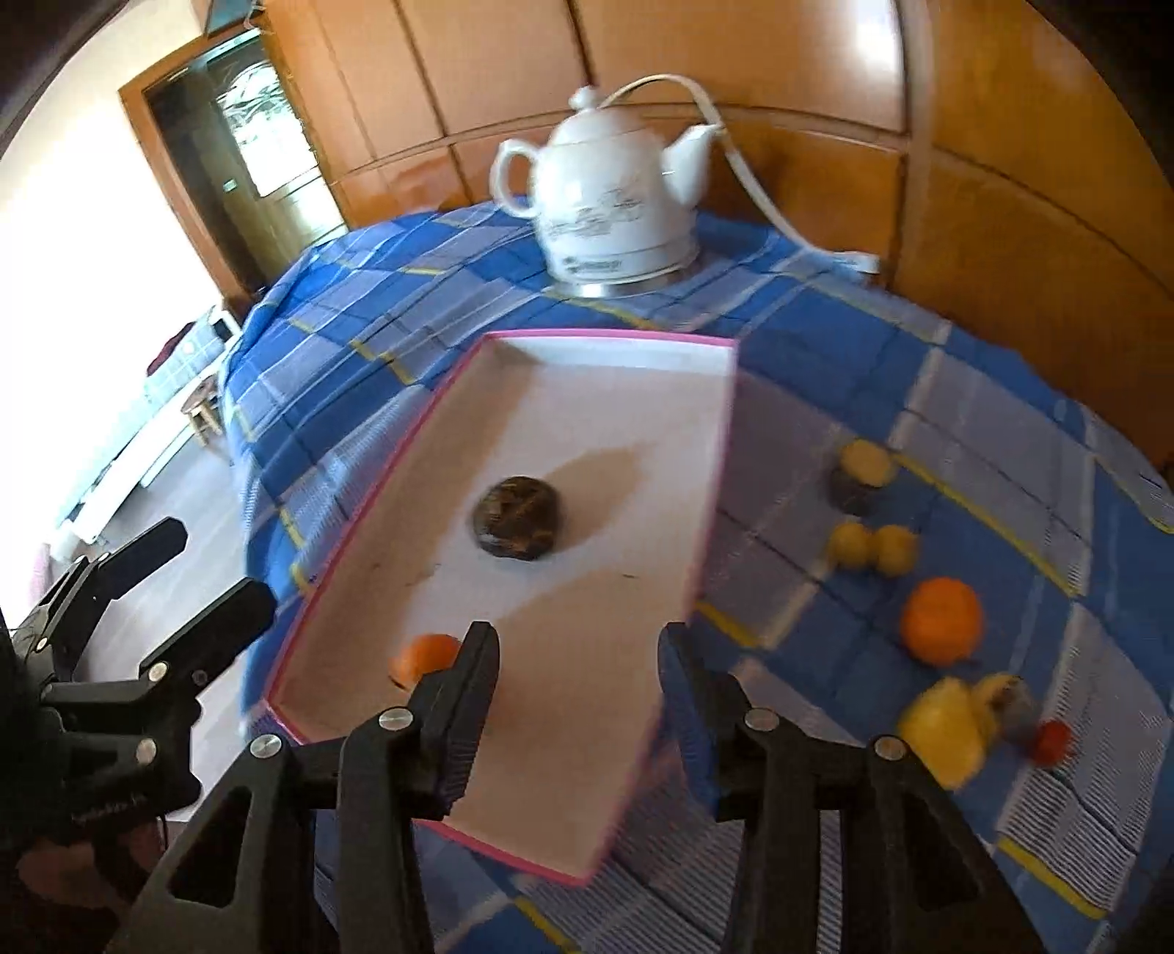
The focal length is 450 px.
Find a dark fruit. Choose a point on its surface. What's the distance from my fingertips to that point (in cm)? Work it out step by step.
Where the fingertips would meet: pixel (581, 637), depth ≈ 12.9 cm
Dark fruit: pixel (518, 518), depth ≈ 21.6 cm
Ahead = object depth - fingertip depth = 21.6 - 12.9 = 8.7 cm
Right of the fingertips ≈ -3.0 cm
Down from the fingertips ≈ -3.4 cm
Straight-line distance = √(ahead² + right² + down²) = √(8.7² + (-3.0)² + (-3.4)²) = 9.8 cm
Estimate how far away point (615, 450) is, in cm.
26.1
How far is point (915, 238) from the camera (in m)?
0.274
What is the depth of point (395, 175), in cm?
78.4
